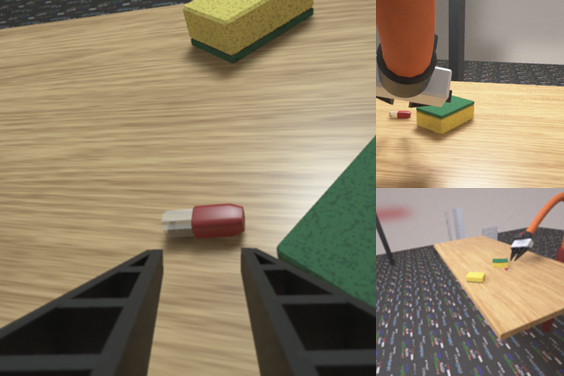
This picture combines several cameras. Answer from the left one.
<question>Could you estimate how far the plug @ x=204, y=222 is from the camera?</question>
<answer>Its depth is about 17.4 centimetres.</answer>
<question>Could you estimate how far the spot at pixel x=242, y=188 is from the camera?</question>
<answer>Its depth is about 19.8 centimetres.</answer>
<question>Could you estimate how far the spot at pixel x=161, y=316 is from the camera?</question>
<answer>Its depth is about 16.2 centimetres.</answer>
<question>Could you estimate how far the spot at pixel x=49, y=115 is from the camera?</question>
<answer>Its depth is about 29.9 centimetres.</answer>
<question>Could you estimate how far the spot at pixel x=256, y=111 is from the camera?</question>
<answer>Its depth is about 23.8 centimetres.</answer>
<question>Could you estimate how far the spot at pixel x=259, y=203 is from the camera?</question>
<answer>Its depth is about 18.9 centimetres.</answer>
